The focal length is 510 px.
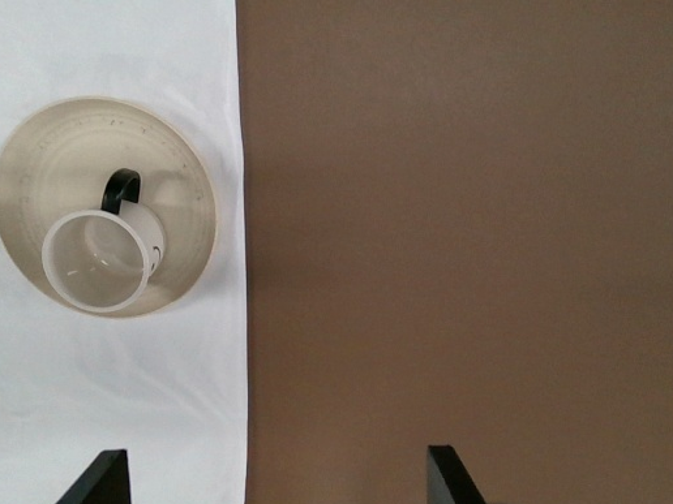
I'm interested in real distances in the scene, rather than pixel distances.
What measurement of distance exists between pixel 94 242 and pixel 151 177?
9.7 cm

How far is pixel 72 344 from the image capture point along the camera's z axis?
0.557m

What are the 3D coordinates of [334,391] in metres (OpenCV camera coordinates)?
(-0.003, 0.166, 0.593)

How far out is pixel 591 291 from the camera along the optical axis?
0.574 m

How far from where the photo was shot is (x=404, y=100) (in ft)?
1.677

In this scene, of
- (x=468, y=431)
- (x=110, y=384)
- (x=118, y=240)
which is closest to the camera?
(x=118, y=240)

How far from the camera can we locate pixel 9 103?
490mm

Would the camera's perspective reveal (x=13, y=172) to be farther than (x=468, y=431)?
No

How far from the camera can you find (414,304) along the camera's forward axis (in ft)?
1.864

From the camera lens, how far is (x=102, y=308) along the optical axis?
46.2cm

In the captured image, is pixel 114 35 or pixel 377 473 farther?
pixel 377 473

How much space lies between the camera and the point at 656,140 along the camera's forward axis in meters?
0.534

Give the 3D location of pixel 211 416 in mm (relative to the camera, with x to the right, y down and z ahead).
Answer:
(-149, 197, 589)

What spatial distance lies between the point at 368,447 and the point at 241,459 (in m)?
0.157

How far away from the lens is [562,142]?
1.738 ft

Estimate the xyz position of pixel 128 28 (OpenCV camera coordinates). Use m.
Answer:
(-0.199, -0.214, 0.479)

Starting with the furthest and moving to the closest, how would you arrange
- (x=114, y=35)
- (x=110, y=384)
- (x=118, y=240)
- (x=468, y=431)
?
(x=468, y=431), (x=110, y=384), (x=118, y=240), (x=114, y=35)

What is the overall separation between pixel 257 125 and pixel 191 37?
103 mm

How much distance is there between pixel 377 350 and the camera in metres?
0.581

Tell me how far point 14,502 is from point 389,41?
0.706 metres

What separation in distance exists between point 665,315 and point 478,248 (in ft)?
0.778

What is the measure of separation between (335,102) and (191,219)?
0.190m

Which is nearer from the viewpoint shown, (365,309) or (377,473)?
(365,309)
